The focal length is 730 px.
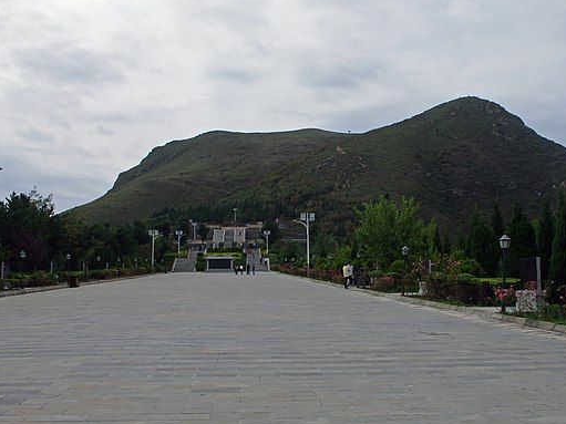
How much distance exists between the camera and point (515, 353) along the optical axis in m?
11.9

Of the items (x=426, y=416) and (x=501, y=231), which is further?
(x=501, y=231)

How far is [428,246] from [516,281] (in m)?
15.7

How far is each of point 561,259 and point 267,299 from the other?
11898 millimetres

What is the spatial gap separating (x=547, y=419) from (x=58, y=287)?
4219 cm

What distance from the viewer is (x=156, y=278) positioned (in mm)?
71430

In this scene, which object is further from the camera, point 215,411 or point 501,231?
point 501,231

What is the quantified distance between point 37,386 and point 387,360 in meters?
5.04

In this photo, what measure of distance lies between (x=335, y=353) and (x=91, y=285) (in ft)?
139

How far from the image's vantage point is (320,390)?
844cm

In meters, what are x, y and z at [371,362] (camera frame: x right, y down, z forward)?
(1.33, 2.25, 10.82)

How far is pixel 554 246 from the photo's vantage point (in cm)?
2337

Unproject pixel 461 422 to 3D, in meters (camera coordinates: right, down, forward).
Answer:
(1.65, 1.95, 6.64)

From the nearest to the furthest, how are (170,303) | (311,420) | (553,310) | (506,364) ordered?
(311,420) < (506,364) < (553,310) < (170,303)

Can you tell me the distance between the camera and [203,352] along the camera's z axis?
39.5 ft

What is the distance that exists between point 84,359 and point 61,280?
127 ft

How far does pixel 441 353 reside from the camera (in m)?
11.9

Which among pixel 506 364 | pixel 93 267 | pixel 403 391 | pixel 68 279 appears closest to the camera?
pixel 403 391

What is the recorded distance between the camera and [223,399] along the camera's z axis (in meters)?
7.92

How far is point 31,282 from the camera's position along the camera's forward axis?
4253 centimetres

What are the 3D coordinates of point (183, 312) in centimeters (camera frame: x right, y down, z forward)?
(-295, 300, 2191)

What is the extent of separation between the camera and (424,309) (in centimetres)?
2437
